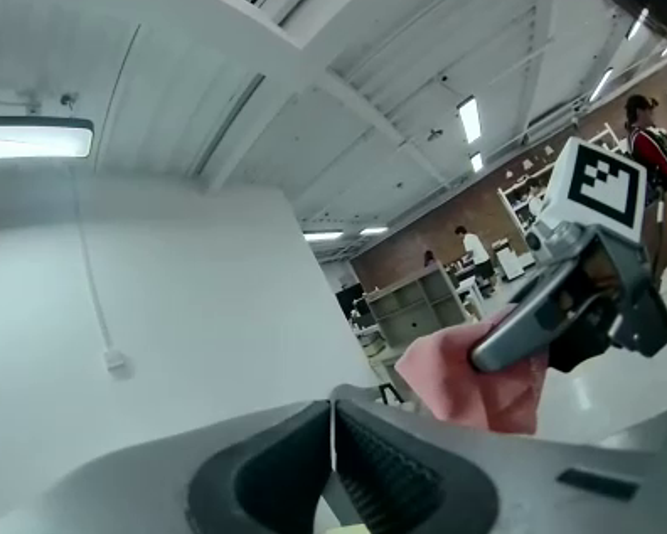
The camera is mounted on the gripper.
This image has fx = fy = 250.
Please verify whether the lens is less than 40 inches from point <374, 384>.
no
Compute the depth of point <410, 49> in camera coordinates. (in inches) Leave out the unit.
69.0
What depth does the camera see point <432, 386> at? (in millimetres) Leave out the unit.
176
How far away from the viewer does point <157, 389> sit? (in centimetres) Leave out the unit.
111.4
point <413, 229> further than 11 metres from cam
no
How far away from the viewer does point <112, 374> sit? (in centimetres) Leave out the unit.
97.7
